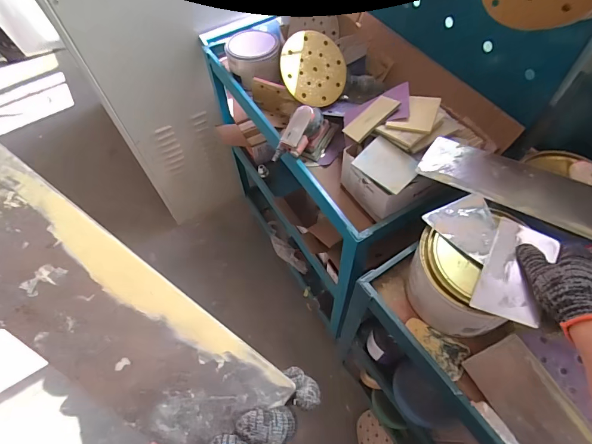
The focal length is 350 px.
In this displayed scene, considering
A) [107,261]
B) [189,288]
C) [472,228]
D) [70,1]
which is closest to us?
[107,261]

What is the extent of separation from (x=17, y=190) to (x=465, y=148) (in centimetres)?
56.9

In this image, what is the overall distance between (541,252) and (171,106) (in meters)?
1.02

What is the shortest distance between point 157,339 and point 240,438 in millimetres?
100

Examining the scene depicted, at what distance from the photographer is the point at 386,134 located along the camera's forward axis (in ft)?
1.95

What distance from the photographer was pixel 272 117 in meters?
0.81

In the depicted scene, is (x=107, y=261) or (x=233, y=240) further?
(x=233, y=240)

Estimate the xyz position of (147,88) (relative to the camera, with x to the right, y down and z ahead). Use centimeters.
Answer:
(-42.1, -38.0, 100.8)

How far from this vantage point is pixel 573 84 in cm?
53.3

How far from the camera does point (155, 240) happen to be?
4.345ft

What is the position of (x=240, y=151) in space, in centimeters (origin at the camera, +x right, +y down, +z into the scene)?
(-17.5, -22.3, 112.5)

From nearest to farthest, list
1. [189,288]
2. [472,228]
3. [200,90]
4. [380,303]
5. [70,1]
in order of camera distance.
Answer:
[472,228] → [380,303] → [70,1] → [200,90] → [189,288]

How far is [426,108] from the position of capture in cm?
59.9

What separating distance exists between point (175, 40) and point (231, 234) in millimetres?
668

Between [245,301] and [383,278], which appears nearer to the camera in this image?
[383,278]

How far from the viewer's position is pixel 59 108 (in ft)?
6.10

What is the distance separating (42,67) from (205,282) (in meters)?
1.69

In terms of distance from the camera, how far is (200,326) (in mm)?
280

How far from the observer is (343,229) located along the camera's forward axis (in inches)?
24.71

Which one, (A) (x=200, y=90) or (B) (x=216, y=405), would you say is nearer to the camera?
(B) (x=216, y=405)

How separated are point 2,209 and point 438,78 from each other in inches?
30.69

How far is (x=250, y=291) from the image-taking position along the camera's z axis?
4.248 ft

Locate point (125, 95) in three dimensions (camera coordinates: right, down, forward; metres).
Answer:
(-0.470, -0.350, 0.980)
